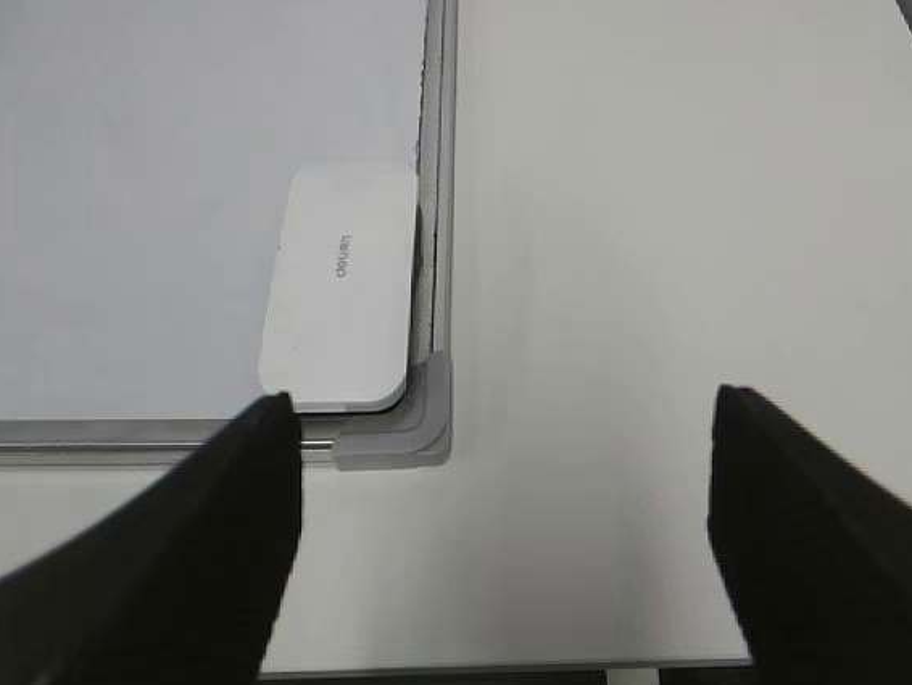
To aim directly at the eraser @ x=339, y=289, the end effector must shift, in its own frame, down.
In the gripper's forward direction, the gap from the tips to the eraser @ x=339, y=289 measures 21 cm.
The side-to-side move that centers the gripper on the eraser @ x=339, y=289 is 7 cm left.
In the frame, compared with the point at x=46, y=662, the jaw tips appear higher.
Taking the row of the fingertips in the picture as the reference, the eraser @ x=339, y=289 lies above it.
